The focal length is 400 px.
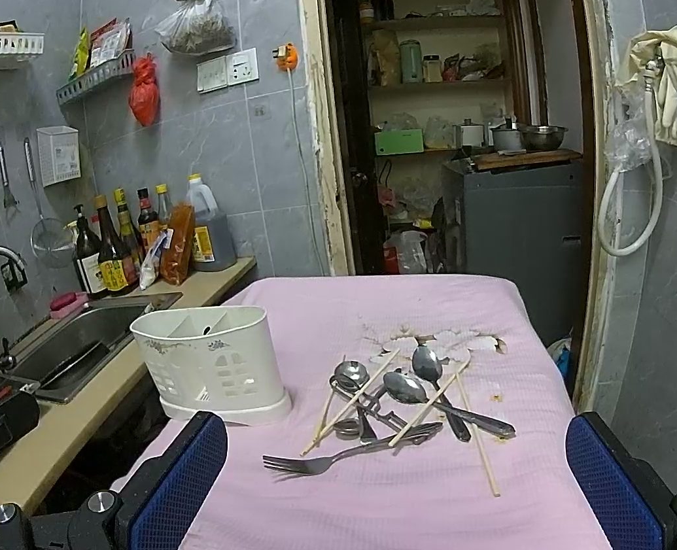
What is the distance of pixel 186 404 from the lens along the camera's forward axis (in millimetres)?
456

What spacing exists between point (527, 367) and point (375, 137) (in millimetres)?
1735

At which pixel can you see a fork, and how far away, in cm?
(325, 463), 36.3 cm

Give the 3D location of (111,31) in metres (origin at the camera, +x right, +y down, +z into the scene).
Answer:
(-0.671, -0.694, 0.859)

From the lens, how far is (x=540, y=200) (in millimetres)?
1222

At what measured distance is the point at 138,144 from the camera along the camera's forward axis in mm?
1026

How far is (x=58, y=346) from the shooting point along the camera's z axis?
2.637ft

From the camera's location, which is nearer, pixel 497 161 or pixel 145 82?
pixel 145 82

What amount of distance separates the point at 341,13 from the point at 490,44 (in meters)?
0.904

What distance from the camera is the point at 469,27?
1.867 meters

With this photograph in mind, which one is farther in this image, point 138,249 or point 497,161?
point 497,161

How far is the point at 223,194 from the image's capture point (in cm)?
103.5

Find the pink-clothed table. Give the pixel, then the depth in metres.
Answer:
[391, 548], 0.257 metres

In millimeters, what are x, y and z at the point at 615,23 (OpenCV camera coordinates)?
(639, -639, 663)

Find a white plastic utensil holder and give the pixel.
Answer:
[214,360]

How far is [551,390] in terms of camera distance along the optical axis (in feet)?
1.334

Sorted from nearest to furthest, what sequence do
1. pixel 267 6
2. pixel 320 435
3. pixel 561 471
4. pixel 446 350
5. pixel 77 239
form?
pixel 561 471 → pixel 320 435 → pixel 446 350 → pixel 267 6 → pixel 77 239

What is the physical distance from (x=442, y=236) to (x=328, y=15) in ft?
4.047

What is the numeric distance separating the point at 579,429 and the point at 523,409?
0.338 meters

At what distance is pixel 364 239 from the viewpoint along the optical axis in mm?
1795
